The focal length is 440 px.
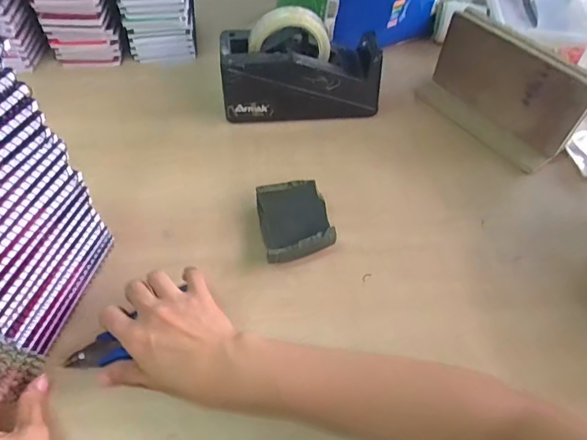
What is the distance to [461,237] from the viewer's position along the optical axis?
0.495 meters

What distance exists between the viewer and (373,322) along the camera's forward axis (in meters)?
0.439

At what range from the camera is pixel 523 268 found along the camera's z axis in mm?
472

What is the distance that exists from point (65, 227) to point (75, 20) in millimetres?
379

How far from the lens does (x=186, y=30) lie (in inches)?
25.18

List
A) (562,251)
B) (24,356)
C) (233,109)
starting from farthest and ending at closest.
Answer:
(233,109)
(562,251)
(24,356)

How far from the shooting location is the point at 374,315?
442mm

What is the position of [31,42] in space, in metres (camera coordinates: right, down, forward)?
(-0.375, -0.255, 0.634)

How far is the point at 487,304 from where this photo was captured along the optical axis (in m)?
0.455

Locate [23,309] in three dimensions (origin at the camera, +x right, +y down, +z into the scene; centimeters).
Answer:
(-21.6, 7.2, 35.4)

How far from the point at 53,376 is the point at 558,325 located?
478 millimetres

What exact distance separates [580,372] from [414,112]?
0.368 m

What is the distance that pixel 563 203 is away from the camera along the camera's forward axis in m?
0.543

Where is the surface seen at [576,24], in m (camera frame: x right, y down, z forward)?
(0.437, -0.302, 0.684)

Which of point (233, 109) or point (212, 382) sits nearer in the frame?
point (212, 382)

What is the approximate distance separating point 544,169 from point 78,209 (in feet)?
1.754

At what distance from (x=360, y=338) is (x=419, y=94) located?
1.234 ft

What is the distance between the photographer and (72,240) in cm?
39.4

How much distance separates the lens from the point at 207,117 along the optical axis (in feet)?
1.951

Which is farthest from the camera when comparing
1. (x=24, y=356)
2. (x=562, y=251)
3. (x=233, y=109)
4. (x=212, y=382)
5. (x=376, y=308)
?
(x=233, y=109)

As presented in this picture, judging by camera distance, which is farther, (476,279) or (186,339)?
(476,279)

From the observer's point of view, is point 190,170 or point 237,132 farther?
point 237,132

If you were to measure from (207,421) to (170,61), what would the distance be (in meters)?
0.524
